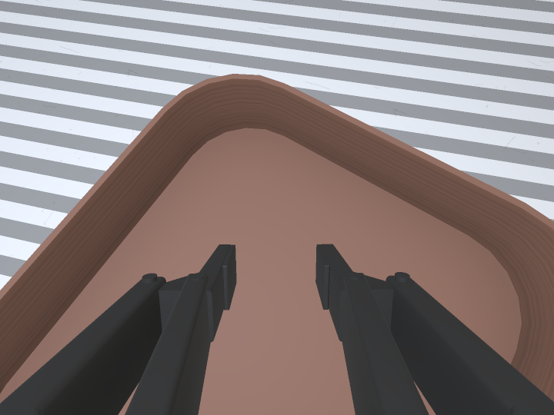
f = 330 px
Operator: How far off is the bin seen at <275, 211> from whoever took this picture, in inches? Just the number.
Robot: 8.7
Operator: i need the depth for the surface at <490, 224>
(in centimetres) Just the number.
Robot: 18.4
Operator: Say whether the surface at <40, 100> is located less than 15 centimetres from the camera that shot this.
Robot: no
